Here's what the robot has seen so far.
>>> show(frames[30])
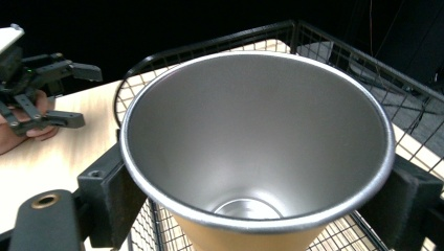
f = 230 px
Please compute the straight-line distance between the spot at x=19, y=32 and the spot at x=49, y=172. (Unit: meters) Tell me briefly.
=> ~0.189 m
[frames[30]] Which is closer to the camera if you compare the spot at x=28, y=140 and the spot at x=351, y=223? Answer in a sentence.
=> It looks like the spot at x=351, y=223 is nearer.
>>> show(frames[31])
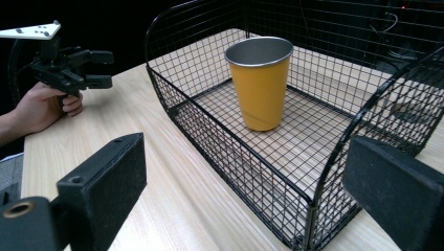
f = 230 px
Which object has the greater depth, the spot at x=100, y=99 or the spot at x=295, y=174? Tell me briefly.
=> Farther: the spot at x=100, y=99
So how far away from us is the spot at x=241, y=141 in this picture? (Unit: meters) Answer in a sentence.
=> It's about 0.190 m away.
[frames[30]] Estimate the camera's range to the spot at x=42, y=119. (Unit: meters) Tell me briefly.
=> Close to 0.284 m.
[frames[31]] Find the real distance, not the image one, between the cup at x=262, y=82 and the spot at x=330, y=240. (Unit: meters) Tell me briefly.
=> Around 0.179 m, point to point.
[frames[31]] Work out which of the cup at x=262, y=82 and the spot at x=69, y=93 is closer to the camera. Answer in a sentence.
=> The cup at x=262, y=82 is the nearer one.
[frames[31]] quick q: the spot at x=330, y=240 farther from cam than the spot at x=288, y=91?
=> No.
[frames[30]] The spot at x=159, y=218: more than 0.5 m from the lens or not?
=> No.
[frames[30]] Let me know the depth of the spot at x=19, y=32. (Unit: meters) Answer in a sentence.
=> It's roughly 0.281 m from the lens.
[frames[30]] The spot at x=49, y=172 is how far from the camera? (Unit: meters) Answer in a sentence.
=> I'd say 0.325 m.
